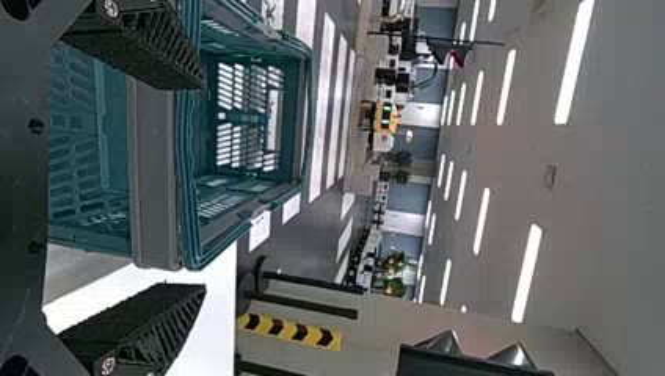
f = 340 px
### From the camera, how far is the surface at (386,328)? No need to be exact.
2.7 m

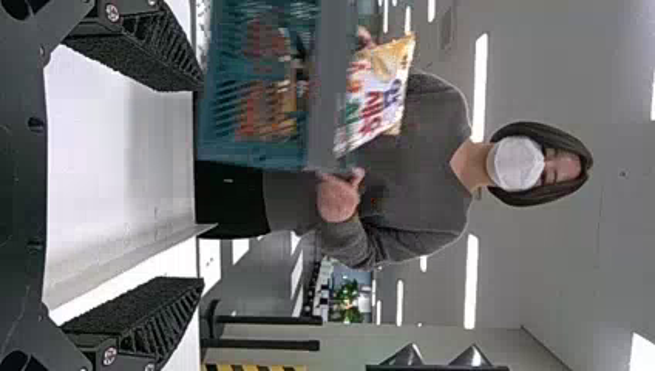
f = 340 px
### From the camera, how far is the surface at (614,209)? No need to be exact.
2.0 m

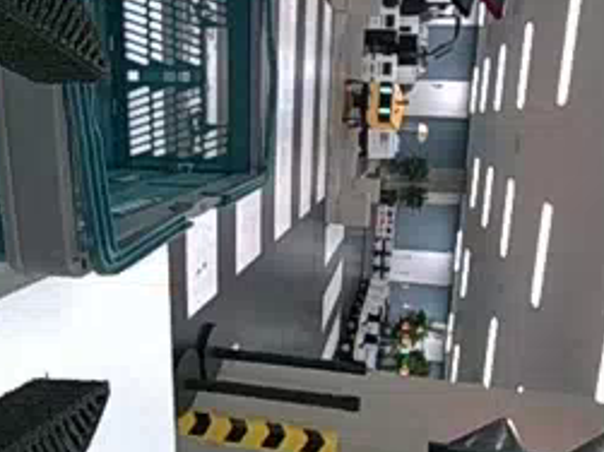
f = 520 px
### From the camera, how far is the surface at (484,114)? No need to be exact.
10.5 m

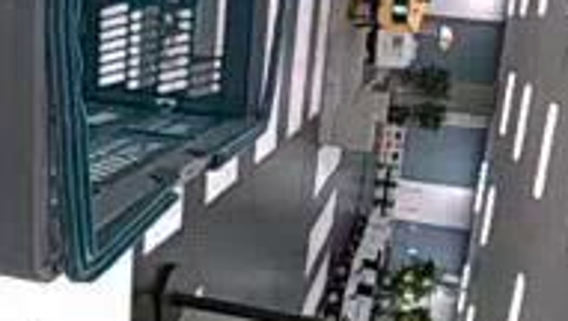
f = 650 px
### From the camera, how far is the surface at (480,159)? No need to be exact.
11.7 m

